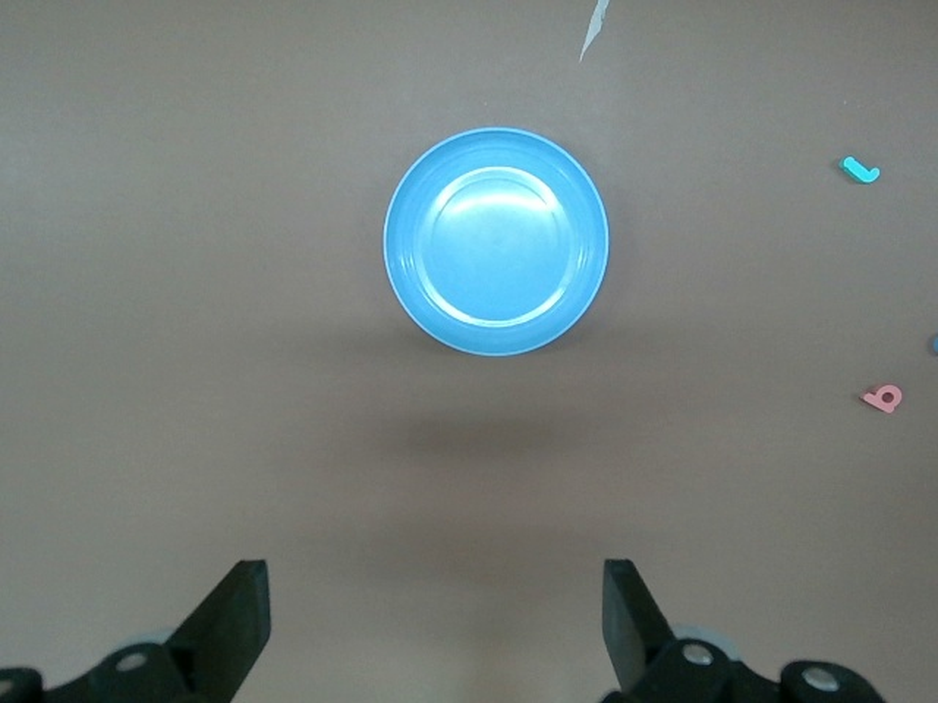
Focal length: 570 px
Q: Left or right: where is the blue plate at [497, 240] relative to the jaws?
A: right
Q: In the direction the gripper is pointing, how far off is the blue plate at [497, 240]?
A: 0.365 meters
Q: Check the wrist cam and decide if the hand goes up or down to aim at the blue plate at [497, 240].
A: up
